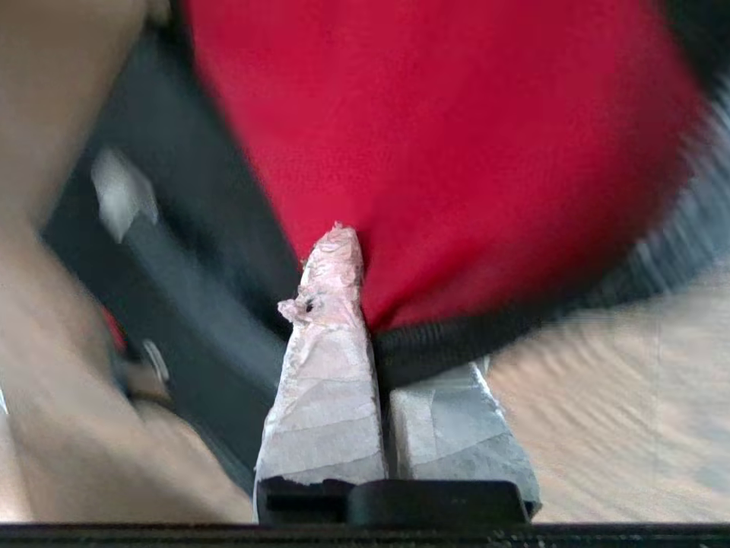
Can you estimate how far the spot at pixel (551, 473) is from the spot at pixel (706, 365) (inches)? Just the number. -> 5
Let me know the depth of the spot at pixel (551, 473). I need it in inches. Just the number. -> 16
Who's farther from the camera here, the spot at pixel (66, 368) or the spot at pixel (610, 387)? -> spot at pixel (66, 368)
